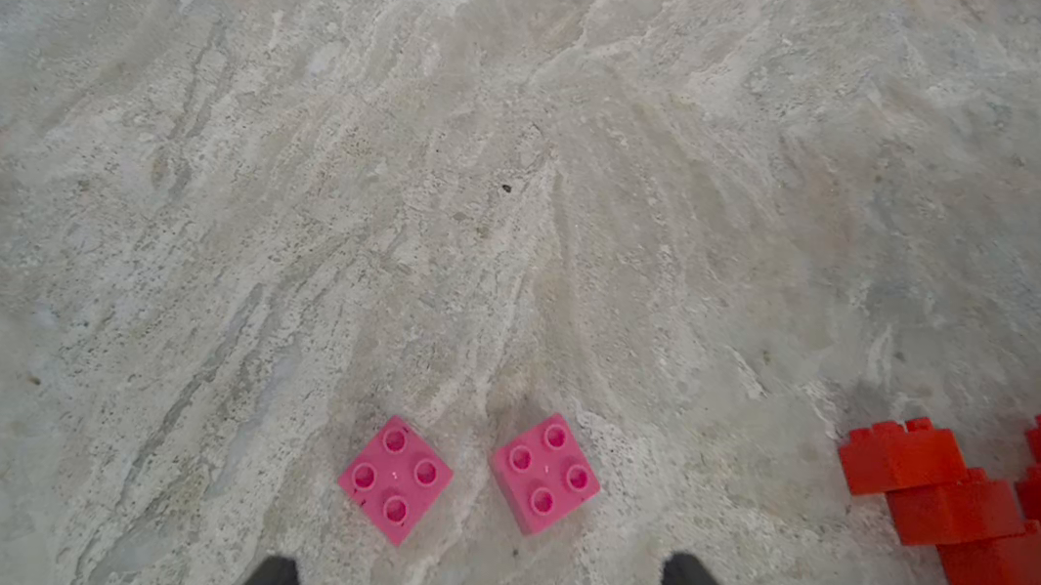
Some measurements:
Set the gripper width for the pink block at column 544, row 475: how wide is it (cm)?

3.4

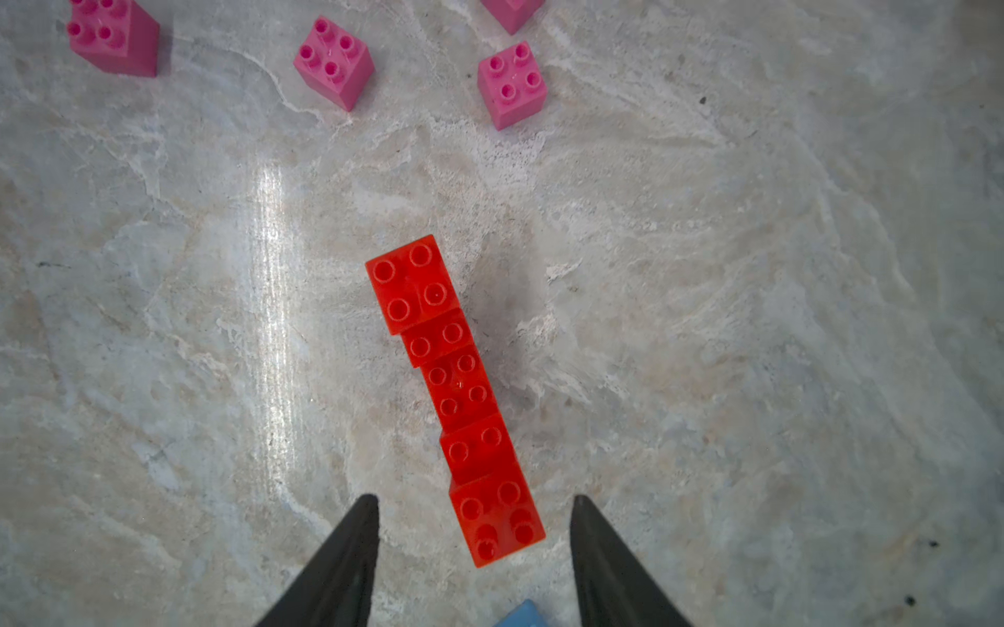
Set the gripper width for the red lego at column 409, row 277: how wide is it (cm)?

3.1

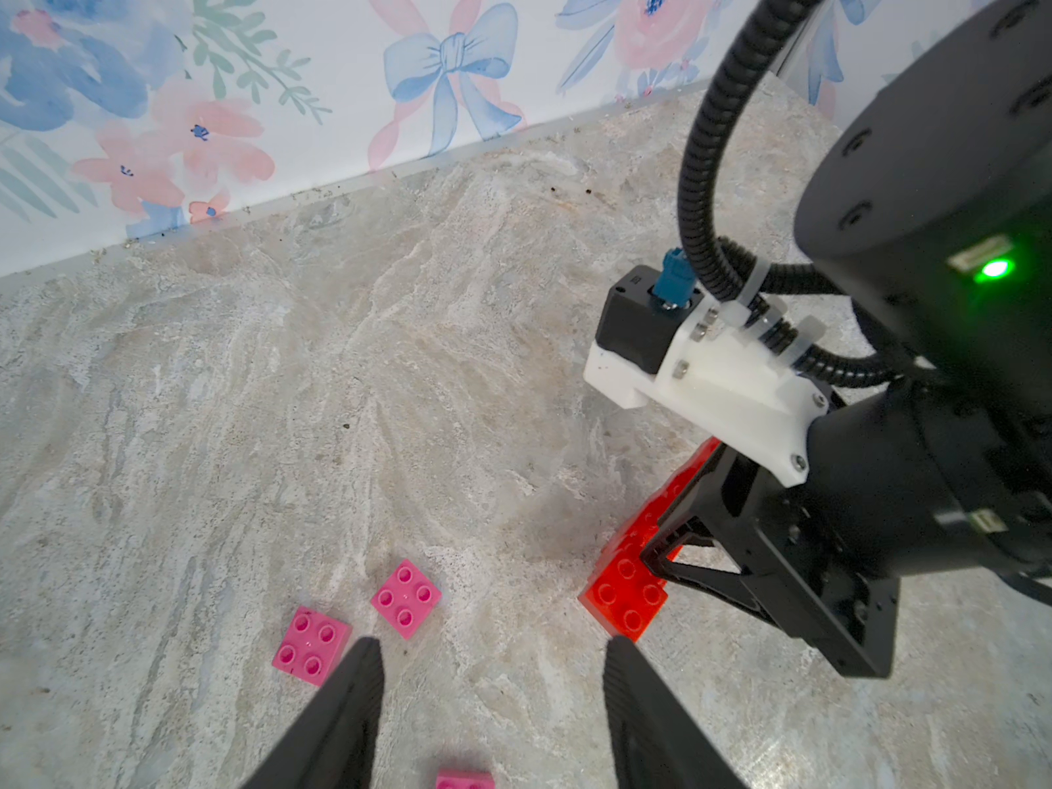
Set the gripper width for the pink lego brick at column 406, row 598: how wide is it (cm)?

3.1

